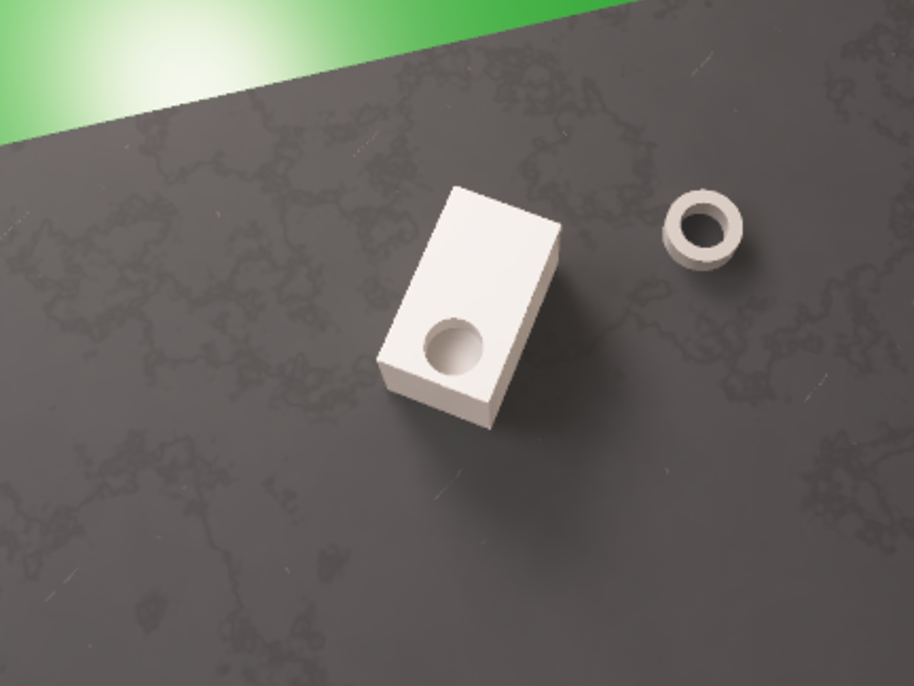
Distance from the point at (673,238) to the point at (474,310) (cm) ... 15.3
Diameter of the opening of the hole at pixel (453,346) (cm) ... 3.6
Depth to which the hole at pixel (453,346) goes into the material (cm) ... 2.0
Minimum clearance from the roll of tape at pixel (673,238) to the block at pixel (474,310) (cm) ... 7.3
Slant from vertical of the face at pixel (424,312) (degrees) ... 89
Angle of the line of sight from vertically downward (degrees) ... 16
